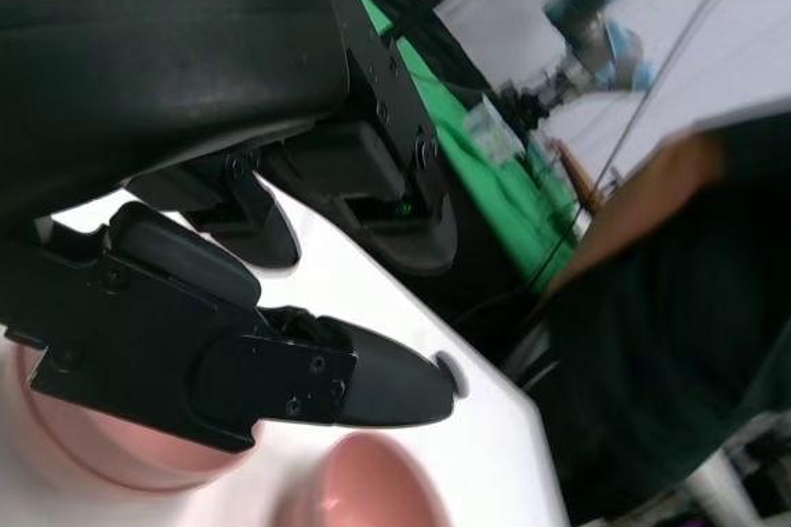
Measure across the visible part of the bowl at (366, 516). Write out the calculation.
Actual size ≈ 10.9 cm
Opposite edges: (280, 505), (442, 505)
Size in the image = 442 - 280 = 162 px
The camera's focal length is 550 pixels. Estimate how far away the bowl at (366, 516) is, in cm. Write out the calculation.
Distance from the camera = focal length × actual size / size in the image = 550 × 10.9 / 162 = 37.0 cm
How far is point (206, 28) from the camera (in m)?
0.07
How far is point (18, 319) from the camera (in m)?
0.08
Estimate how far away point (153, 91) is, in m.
0.06
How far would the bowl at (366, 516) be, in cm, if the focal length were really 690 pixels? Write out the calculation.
Distance from the camera = focal length × actual size / size in the image = 690 × 10.9 / 162 = 46.4 cm
